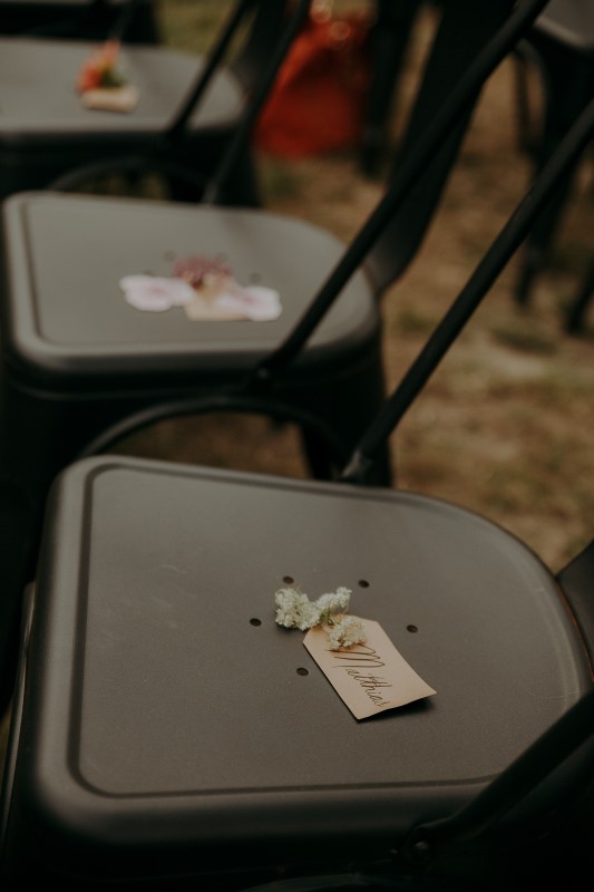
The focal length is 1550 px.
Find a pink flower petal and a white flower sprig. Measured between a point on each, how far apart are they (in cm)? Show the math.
Pink flower petal: pixel (155, 292), depth ~ 140.1 cm
White flower sprig: pixel (320, 614), depth ~ 109.4 cm
Offset in the image plane ~ 29.5 cm
Depth offset = 140.1 - 109.4 = 30.7 cm
Total distance = sqrt(offset in the image plane**2 + depth offset**2) = sqrt(29.5**2 + 30.7**2) = 42.6 cm
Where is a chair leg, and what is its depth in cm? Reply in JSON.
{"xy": [557, 120], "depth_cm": 196.5}
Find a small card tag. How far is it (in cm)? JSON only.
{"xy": [367, 671], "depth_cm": 108.0}
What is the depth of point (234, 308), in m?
1.399
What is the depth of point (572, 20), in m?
1.907
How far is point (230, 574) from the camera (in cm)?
112.3
